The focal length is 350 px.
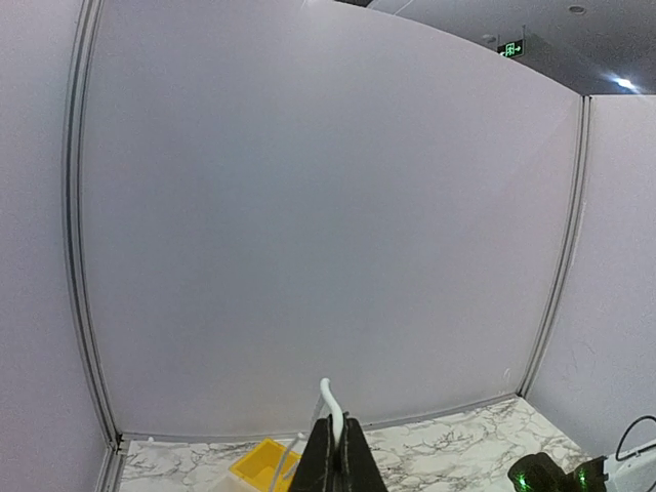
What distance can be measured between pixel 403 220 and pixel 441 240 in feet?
0.352

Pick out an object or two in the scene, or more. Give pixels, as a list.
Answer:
- thin white cable (328,394)

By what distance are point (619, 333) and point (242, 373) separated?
938mm

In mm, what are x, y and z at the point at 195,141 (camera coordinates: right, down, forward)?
(-239, -190, 541)

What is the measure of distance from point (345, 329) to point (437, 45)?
0.630m

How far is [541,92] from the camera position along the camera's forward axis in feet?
2.326

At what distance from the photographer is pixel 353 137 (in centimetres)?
61.6

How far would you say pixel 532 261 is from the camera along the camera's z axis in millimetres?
834

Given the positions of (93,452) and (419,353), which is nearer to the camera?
(93,452)

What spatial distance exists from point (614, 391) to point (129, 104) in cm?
126.9

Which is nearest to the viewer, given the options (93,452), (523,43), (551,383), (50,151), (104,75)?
(50,151)

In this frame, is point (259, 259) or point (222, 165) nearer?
point (222, 165)

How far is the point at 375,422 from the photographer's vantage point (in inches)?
31.97

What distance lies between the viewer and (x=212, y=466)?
23.77 inches

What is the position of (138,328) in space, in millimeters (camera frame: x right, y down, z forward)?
(-385, 149, 596)

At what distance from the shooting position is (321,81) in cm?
57.1

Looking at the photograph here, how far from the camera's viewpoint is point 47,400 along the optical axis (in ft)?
1.296

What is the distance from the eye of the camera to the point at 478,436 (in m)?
0.762
